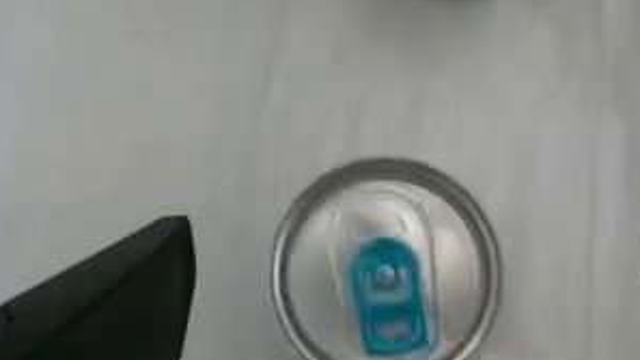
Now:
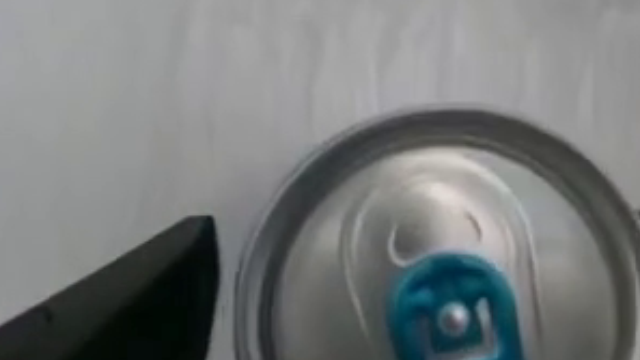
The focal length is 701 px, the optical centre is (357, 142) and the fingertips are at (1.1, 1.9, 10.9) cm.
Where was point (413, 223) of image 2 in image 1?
[367, 220]
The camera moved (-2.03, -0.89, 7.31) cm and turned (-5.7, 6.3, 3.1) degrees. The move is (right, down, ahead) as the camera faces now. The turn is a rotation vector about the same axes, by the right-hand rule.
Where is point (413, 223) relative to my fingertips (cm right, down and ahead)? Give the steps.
Match in image 1: (367, 220)
Lens distortion: small
With the camera's turn undone = (367, 220) rotated by (5.7, -6.3, -3.1) degrees = (292, 152)
Shift in x = 292 - 413 = -121 px
Pixels from centre = 292 - 357 = -65 px
Depth = (focal length * move right - pixels from centre * move ahead) / shift = (701 * (-2.03) - (-65) * 7.31) / (-121) = (-1423.03 - (-475.15)) / (-121) = -947.88 / (-121) = 7.8 cm
Right of the camera = (x - centre x) * depth / focal length = (413 - 357) * 7.8 / 701 = 0.6 cm
Down from the camera = (y - centre y) * depth / focal length = (223 - 142) * 7.8 / 701 = 0.9 cm
Offset = (right, down, depth) - fingertips = (0.6, 0.9, 7.8) - (1.1, 1.9, 10.9) = (-0.5, -1.0, -3.1) cm
Is that point where the fingertips would close? no
